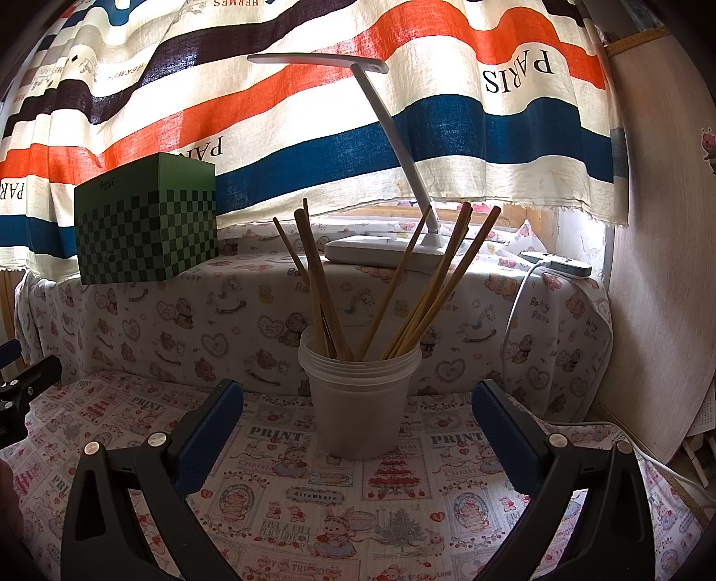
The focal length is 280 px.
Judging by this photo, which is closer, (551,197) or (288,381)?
(551,197)

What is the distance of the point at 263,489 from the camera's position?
0.168 metres

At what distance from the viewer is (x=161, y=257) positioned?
221mm

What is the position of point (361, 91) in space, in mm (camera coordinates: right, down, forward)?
(4, -267, 274)

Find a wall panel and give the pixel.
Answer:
(662, 268)

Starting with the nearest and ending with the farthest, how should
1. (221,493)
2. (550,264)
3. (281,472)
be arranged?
(221,493), (281,472), (550,264)

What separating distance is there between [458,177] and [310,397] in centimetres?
27.4

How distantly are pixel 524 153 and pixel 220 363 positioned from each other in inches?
16.68

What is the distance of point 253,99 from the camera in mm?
307

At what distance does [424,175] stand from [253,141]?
0.249m

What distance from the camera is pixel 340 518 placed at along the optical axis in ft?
0.490

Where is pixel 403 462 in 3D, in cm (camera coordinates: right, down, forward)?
(3.9, 13.8, 20.5)

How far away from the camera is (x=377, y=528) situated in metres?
0.140

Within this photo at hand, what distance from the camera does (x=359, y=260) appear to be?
27.0 cm

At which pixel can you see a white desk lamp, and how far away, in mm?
(389, 246), 261 mm

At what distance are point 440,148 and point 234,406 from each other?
258 mm

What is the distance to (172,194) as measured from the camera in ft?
0.731

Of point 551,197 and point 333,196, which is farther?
point 333,196

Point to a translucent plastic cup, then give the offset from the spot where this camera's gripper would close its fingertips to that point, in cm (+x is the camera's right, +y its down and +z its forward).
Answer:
(360,402), offset (0.1, 3.5, 5.5)

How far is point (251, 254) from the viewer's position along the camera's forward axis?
1.157 feet
